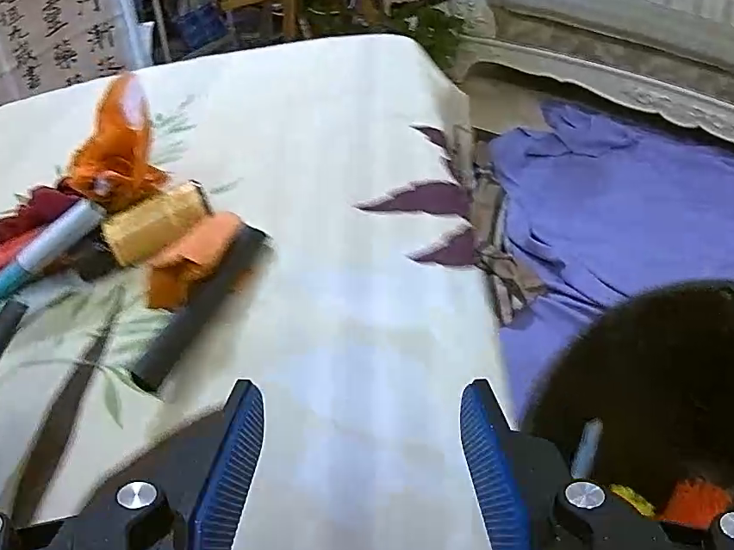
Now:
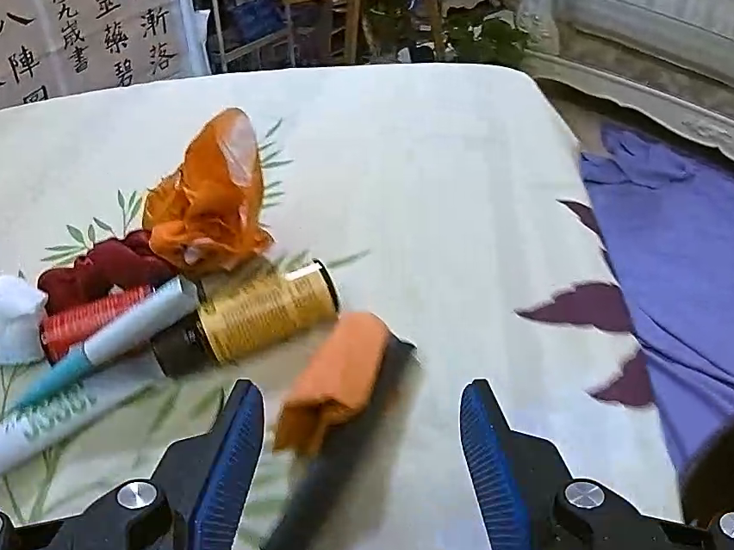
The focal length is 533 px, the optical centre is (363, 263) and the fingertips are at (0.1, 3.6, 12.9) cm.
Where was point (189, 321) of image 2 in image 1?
[96, 233]
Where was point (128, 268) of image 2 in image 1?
[57, 205]
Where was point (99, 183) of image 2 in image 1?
[42, 162]
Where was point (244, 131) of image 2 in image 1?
[135, 87]
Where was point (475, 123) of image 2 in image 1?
[351, 78]
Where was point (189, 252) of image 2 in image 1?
[100, 185]
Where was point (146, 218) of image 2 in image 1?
[72, 170]
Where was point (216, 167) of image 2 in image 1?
[116, 117]
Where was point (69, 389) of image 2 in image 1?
[8, 297]
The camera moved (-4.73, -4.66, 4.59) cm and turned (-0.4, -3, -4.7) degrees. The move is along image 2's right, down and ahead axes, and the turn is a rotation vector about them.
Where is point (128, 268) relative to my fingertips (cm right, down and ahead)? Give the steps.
In image 1: (57, 205)
Lens distortion: too large to triangulate
Depth ≈ 20.1 cm
Right of the camera ≈ -9.5 cm
Down from the camera ≈ 0.2 cm
From the fingertips = (right, down, depth) - fingertips = (-9.5, 0.2, 20.1) - (0.1, 3.6, 12.9) = (-9.6, -3.4, 7.2) cm
Between the fingers? no
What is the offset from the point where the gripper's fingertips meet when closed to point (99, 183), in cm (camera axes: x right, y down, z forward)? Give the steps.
In image 1: (42, 162)
Lens distortion: too large to triangulate
Depth ≈ 30.6 cm
Right of the camera ≈ -16.8 cm
Down from the camera ≈ -5.0 cm
From the fingertips = (right, down, depth) - fingertips = (-16.8, -5.0, 30.6) - (0.1, 3.6, 12.9) = (-16.9, -8.6, 17.7) cm
Between the fingers? no
